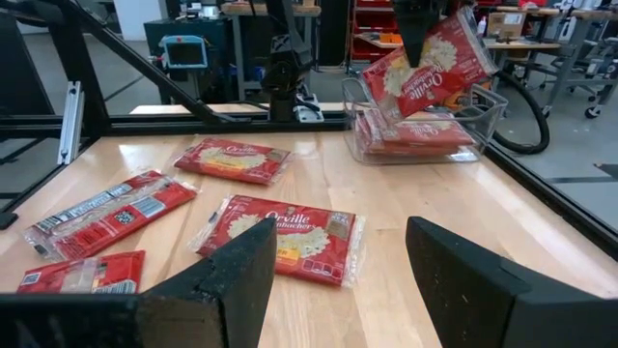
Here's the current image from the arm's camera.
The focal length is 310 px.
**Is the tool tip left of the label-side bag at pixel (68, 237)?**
no

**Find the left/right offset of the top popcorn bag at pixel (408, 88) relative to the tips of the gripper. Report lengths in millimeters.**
Best guess: 144 mm right.

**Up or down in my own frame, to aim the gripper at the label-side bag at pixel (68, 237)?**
The gripper should go down.

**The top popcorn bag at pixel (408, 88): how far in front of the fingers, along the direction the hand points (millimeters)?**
Something like 415 mm.

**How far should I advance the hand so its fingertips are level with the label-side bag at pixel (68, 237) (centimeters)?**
20 cm.

